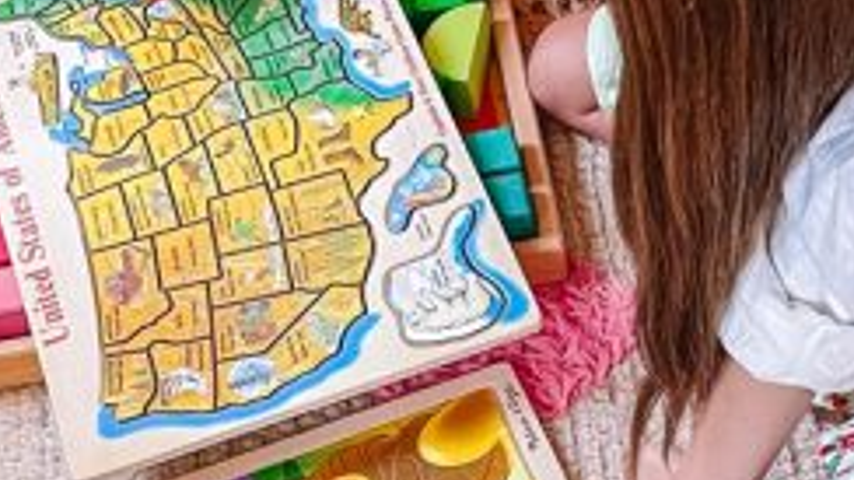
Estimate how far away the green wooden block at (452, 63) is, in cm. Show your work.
Edge pixels: (462, 4), (461, 127)
Real size ≈ 7.3 cm
Apparent size = √((462 − 461)² + (127 − 4)²) = 123 px
Focal length ≈ 2480 px
Depth = focal length × real size / apparent size = 2480 × 7.3 / 123 = 147.2 cm
